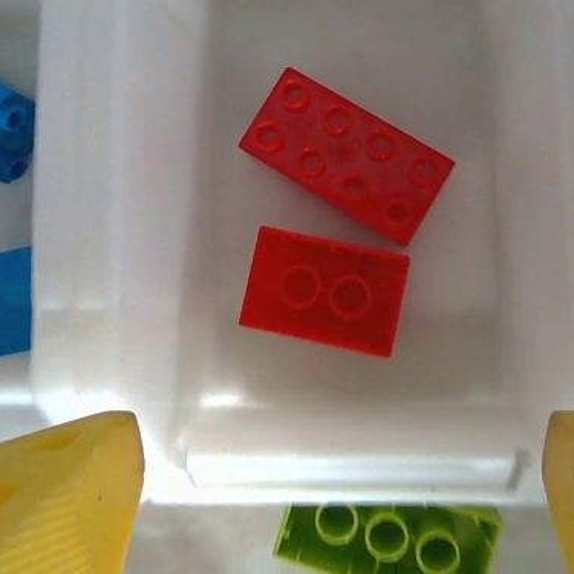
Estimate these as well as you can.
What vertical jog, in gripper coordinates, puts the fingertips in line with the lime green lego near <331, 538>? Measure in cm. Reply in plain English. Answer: It's 10 cm down in the gripper's frame.
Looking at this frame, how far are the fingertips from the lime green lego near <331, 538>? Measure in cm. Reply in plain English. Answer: 11 cm in a straight line.
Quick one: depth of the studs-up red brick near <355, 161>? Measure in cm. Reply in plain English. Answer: Close to 19 cm.
